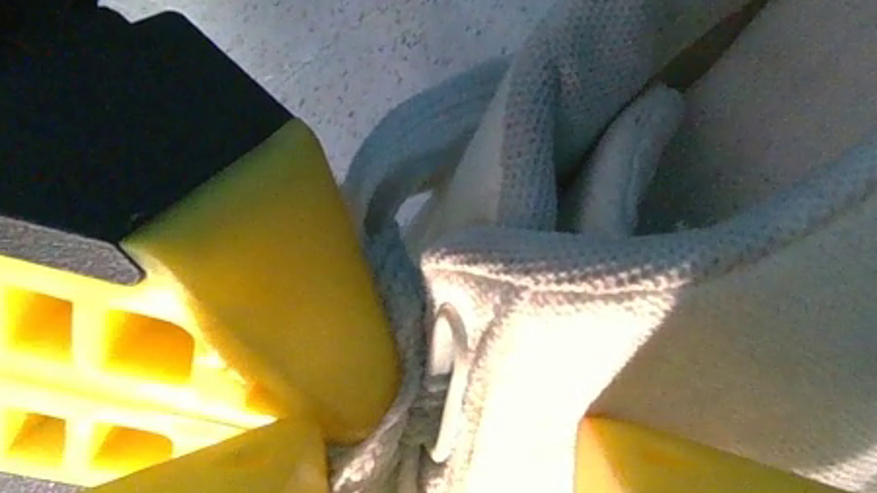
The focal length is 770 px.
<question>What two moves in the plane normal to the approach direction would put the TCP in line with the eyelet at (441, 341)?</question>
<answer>0.1 cm left, 1.0 cm up</answer>
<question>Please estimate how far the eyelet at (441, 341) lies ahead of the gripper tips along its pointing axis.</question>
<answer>1.0 cm</answer>
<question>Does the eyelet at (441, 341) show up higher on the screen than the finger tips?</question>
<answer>yes</answer>
